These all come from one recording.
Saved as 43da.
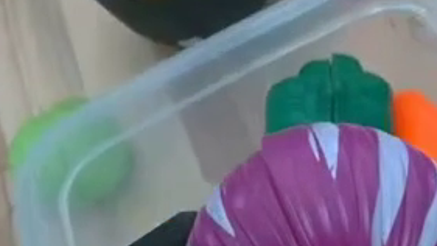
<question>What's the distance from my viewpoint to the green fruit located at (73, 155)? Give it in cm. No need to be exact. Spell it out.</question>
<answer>Nineteen centimetres</answer>
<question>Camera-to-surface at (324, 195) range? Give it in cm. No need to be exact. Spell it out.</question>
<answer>Seven centimetres</answer>
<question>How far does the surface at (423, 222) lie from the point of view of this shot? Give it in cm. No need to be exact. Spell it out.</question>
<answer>Seven centimetres</answer>
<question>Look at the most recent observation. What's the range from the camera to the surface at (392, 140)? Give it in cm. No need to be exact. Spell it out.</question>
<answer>Eight centimetres</answer>
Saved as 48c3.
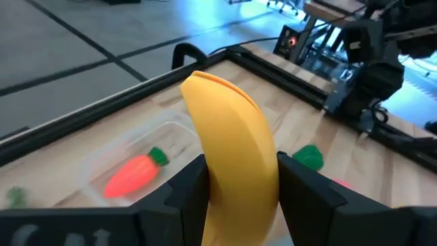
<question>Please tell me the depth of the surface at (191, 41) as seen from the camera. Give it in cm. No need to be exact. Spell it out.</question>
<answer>Two hundred sixty-three centimetres</answer>
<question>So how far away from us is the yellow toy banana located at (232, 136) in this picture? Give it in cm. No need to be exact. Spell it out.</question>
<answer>Eight centimetres</answer>
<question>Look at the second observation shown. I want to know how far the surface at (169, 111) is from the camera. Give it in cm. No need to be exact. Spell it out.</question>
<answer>Forty-four centimetres</answer>
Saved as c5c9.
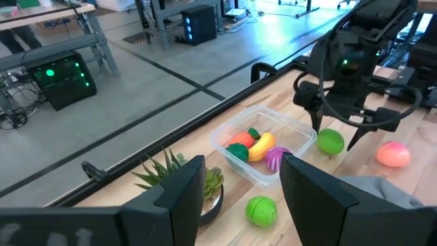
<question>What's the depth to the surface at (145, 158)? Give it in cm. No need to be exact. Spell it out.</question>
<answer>Fifty-two centimetres</answer>
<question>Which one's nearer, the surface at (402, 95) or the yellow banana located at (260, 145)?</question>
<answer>The yellow banana located at (260, 145)</answer>
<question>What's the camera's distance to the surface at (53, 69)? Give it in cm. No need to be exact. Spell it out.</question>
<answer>Two hundred fifteen centimetres</answer>
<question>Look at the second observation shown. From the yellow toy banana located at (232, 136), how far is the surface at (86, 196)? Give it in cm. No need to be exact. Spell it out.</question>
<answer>Twenty-nine centimetres</answer>
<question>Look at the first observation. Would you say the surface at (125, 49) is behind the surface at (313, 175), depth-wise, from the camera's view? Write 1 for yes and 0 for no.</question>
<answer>1</answer>
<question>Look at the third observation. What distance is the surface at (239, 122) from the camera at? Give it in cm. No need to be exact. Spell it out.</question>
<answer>Fifty-six centimetres</answer>
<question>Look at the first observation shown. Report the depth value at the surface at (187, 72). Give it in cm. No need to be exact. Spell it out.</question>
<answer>Nineteen centimetres</answer>
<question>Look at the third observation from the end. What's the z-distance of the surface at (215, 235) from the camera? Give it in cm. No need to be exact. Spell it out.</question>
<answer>Eight centimetres</answer>
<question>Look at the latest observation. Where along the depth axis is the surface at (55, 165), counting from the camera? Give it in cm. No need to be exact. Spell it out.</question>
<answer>One hundred seventy centimetres</answer>
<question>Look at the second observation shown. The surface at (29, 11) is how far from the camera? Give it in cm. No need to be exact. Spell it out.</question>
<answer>Two hundred twenty-five centimetres</answer>
